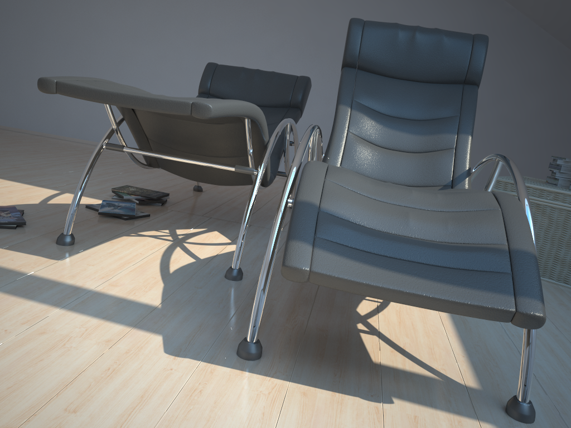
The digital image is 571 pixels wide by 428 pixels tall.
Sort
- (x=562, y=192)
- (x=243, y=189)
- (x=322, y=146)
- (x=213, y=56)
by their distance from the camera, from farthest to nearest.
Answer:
(x=213, y=56), (x=243, y=189), (x=562, y=192), (x=322, y=146)

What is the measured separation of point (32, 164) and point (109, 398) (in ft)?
10.6

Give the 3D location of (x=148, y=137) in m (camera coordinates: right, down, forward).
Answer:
(-0.70, -0.39, 2.50)

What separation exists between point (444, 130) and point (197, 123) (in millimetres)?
1188

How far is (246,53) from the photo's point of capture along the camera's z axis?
5091 mm

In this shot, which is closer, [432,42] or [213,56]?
[432,42]

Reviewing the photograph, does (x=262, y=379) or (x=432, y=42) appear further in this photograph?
(x=432, y=42)

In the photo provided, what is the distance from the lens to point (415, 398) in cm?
135

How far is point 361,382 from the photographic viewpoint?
4.54ft

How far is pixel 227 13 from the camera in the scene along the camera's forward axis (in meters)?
5.05

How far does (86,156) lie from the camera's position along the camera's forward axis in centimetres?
464

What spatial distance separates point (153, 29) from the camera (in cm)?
520

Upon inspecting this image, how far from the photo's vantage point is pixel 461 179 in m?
2.27

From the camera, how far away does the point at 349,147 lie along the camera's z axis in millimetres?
2384

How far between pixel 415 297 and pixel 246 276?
104cm

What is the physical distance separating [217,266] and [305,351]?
30.4 inches

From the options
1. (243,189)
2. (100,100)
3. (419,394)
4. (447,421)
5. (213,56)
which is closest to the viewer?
(447,421)

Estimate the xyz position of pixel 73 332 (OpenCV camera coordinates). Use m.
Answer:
(-0.60, 0.34, 1.41)

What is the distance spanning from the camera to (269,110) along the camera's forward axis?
3.26m

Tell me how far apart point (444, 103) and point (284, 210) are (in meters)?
1.36

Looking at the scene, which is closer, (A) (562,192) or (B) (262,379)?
(B) (262,379)

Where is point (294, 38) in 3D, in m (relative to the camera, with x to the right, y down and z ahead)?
(0.09, -1.77, 4.99)

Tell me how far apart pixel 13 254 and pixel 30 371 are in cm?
88
